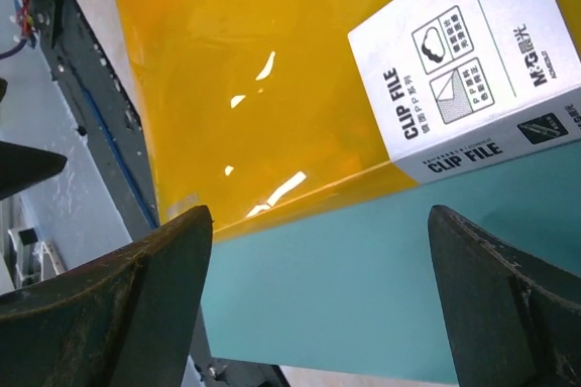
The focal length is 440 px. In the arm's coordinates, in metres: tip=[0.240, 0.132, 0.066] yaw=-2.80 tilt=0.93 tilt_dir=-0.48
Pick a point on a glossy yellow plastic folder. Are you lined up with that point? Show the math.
Glossy yellow plastic folder: at (278, 61)
Going straight down, the gripper lands at: (398, 185)
Offset right in the image ≈ -0.075 m
Offset up in the image ≈ 0.049 m
Image right, in the arm's axes = (cos(yaw), sin(yaw)) = (cos(-2.80), sin(-2.80)) = (-0.942, -0.335)
Image up, in the arm's axes = (-sin(yaw), cos(yaw)) = (0.335, -0.942)
Move = offset right × image right + offset up × image up = -0.075 × (-0.942, -0.335) + 0.049 × (0.335, -0.942) = (0.087, -0.021) m
Target = tip + move = (0.240, 0.132) + (0.087, -0.021) = (0.327, 0.111) m
Length of the move = √(0.087² + (-0.021)²) = 0.089 m
Lined up (within 0.02 m)? 0.089 ≥ 0.02, so no
